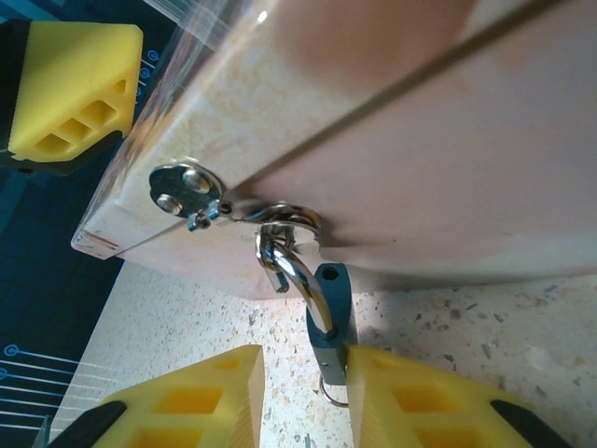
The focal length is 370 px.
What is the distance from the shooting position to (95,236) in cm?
11.8

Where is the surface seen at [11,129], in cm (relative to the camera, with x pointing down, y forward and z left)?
(-3.6, 13.3, 10.6)

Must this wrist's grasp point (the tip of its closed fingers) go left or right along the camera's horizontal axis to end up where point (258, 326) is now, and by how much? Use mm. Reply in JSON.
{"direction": "left", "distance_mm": 21}

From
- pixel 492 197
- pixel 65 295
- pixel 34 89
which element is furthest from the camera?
pixel 65 295

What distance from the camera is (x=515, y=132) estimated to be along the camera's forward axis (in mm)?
48

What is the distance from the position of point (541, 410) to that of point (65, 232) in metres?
0.681

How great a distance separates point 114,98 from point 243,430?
0.393 ft

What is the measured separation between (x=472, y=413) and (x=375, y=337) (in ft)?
0.189

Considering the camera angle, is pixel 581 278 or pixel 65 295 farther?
pixel 65 295

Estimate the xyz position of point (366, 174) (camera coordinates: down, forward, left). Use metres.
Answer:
(-0.010, 0.066, -0.012)

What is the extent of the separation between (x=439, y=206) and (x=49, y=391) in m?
0.731

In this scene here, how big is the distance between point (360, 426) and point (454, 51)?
0.072 metres

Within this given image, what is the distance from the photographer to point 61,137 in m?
0.136

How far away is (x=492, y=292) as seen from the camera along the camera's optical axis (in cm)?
9.3

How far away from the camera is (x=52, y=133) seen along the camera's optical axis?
13.9 centimetres

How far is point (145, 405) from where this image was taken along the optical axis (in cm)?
6.4

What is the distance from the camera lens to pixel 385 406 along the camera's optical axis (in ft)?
0.205

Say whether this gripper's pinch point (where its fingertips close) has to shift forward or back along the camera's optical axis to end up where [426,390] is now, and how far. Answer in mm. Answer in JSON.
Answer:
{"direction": "back", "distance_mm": 22}

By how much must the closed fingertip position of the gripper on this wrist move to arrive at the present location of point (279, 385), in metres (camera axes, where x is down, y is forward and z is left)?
(0.029, 0.054, 0.010)

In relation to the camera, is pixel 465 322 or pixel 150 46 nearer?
pixel 465 322

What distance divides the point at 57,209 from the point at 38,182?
49mm

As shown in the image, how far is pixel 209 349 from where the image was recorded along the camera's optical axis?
0.209m

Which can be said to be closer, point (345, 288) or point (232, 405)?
point (232, 405)

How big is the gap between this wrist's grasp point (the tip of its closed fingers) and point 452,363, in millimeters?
38

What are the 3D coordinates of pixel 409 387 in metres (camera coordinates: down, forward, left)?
(0.031, 0.071, -0.021)

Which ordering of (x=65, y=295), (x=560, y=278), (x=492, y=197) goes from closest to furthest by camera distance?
(x=492, y=197) < (x=560, y=278) < (x=65, y=295)

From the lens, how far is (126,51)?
0.124m
